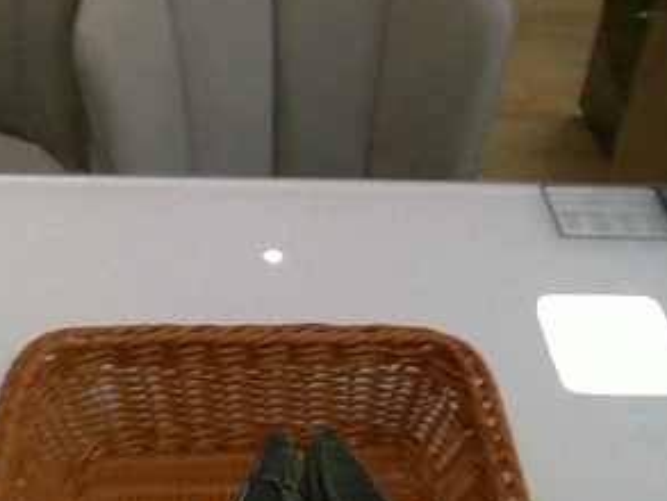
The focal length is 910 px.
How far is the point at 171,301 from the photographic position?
1.978 ft

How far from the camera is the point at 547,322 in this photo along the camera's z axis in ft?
2.059

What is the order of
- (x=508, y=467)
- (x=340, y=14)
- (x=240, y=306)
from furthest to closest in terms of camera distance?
1. (x=340, y=14)
2. (x=240, y=306)
3. (x=508, y=467)

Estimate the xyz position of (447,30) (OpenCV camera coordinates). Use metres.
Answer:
(0.119, -0.234, 0.986)

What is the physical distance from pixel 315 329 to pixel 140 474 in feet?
0.387

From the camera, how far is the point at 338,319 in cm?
59.9

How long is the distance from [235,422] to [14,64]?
34.82 inches

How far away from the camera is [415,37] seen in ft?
3.294

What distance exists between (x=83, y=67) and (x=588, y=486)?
2.079 feet

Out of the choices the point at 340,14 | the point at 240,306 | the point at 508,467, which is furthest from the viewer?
the point at 340,14

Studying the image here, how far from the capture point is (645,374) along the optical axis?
1.945 feet

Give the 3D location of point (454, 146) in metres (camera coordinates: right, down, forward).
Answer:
(0.131, -0.114, 1.024)

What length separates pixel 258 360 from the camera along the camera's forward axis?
1.535 feet

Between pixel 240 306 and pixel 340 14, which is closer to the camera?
pixel 240 306

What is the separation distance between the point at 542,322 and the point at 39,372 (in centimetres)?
34.0

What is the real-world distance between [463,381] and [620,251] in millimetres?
296

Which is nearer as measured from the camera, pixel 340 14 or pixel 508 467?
pixel 508 467

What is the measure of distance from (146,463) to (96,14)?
56.9cm

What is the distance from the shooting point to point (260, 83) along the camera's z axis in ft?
3.359

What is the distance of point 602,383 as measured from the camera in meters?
0.576

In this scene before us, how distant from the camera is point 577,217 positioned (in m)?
0.732

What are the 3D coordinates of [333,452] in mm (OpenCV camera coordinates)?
(0, 21, 93)
